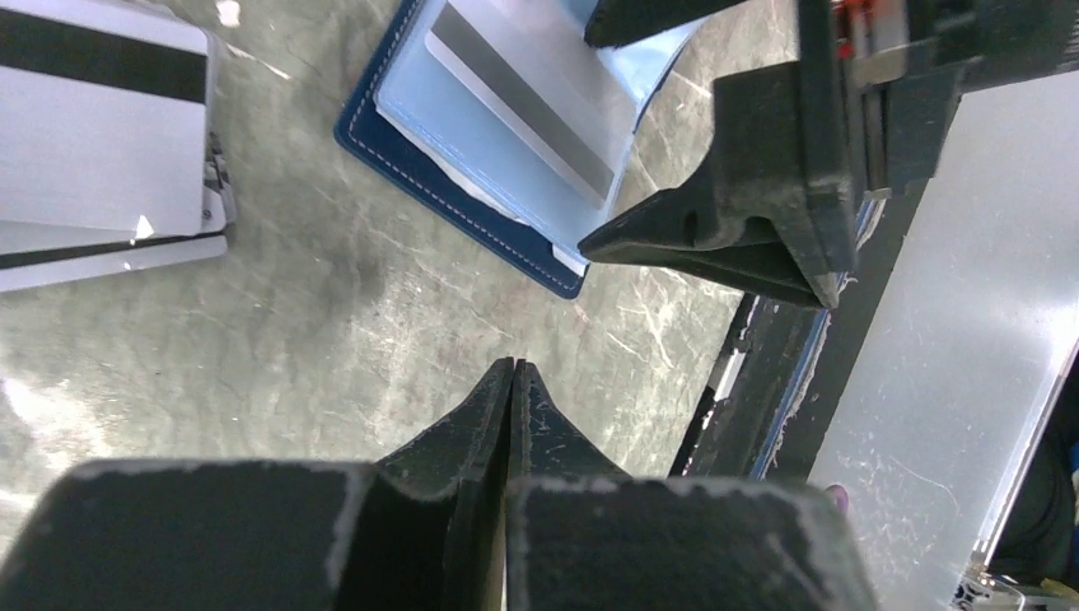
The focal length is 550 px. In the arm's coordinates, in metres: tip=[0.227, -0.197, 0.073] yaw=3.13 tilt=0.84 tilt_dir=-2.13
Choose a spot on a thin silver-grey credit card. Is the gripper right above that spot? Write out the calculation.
Thin silver-grey credit card: at (496, 83)
Where the gripper would land: (432, 323)
Gap right in the image ~ 0.017 m
Gap up in the image ~ 0.083 m
Image right, in the arm's axes = (cos(yaw), sin(yaw)) = (cos(3.13), sin(3.13)) = (-1.000, 0.012)
Image up, in the arm's axes = (-sin(yaw), cos(yaw)) = (-0.012, -1.000)
Move = gap right * image right + gap up * image up = 0.017 * (-1.000, 0.012) + 0.083 * (-0.012, -1.000) = (-0.018, -0.083) m
Target = tip + move = (0.227, -0.197) + (-0.018, -0.083) = (0.209, -0.280) m
Length of the move = sqrt((-0.018)**2 + (-0.083)**2) = 0.085 m
Lined up (within 0.02 m)? 0.085 >= 0.02, so no
